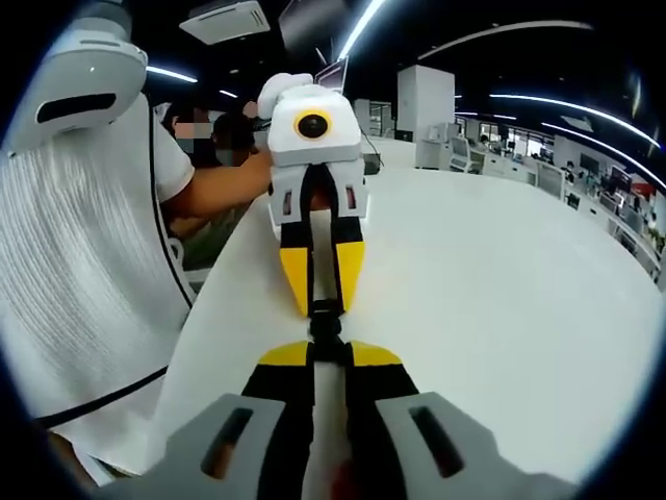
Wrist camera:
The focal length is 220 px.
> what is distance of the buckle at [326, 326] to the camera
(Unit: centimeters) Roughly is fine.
The camera is 14 cm from the buckle at [326, 326].
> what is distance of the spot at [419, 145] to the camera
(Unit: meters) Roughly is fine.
It's 3.86 m away.
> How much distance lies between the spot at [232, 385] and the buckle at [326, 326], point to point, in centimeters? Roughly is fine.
Roughly 7 cm.
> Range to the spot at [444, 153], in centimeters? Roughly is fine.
It's about 305 cm away.
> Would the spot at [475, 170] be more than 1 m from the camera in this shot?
Yes
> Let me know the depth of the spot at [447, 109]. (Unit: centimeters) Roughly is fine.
Its depth is about 348 cm.
